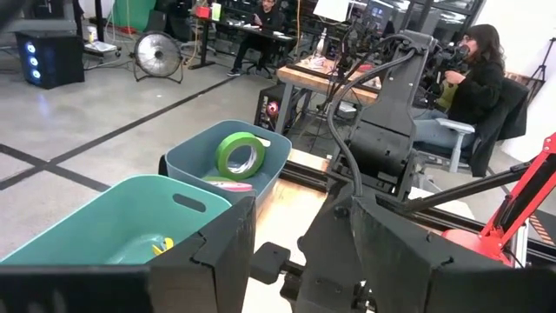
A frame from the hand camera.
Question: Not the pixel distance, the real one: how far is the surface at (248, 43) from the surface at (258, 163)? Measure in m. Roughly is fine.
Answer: 3.8 m

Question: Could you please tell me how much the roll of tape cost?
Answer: I'm sorry, but the photo doesn't show what the tape cost.

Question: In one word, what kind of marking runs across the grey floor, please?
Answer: Lines

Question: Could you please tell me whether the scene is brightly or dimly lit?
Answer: Brightly lit.

